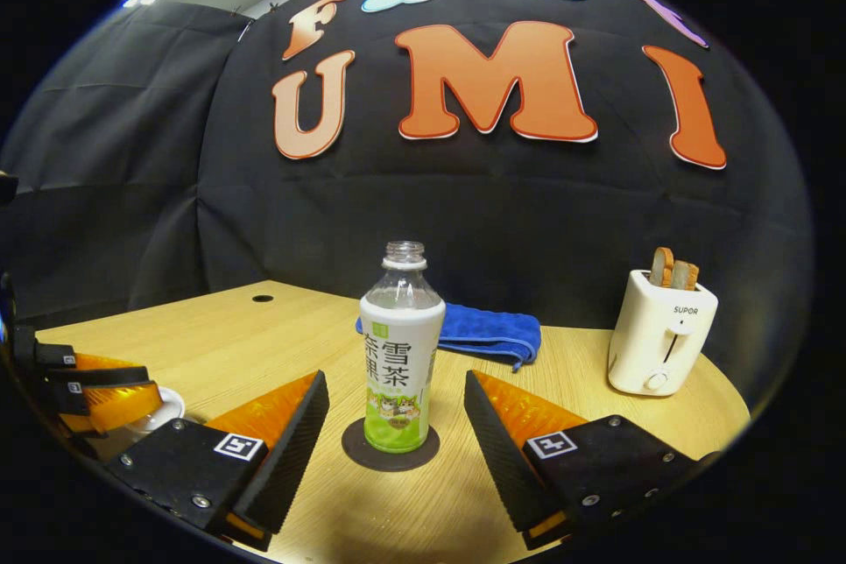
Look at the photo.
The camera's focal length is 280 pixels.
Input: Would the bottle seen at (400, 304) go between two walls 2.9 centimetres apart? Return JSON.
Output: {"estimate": false}
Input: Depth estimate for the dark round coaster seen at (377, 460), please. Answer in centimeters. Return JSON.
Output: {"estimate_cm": 17}
